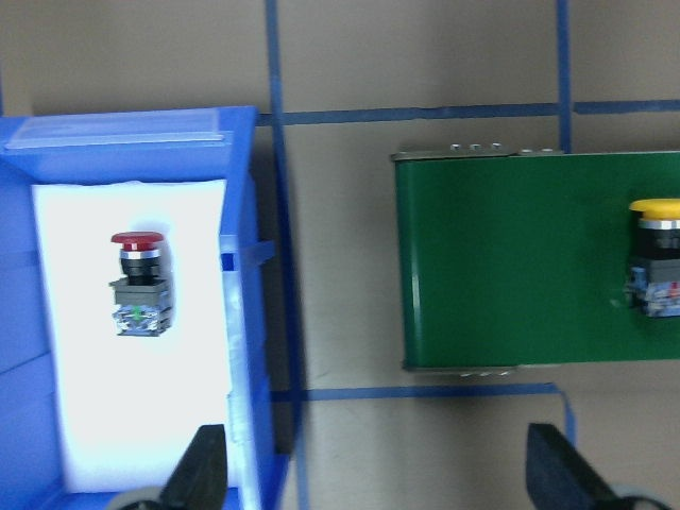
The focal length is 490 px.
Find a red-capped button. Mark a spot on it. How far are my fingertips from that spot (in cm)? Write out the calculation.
Where the fingertips would meet: at (381, 433), depth ~ 16.0 cm
Red-capped button: at (135, 241), depth ~ 36.2 cm
Ahead = object depth - fingertip depth = 36.2 - 16.0 = 20.2 cm
Right of the fingertips ~ -16.5 cm
Down from the fingertips ~ -6.9 cm
Total distance = sqrt(ahead**2 + right**2 + down**2) = sqrt(20.2**2 + (-16.5)**2 + (-6.9)**2) = 27.0 cm
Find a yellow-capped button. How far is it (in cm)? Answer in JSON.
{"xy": [652, 207], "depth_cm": 34.0}
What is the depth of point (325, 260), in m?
0.426
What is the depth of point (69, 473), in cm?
41.2
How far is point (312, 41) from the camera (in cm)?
41.0
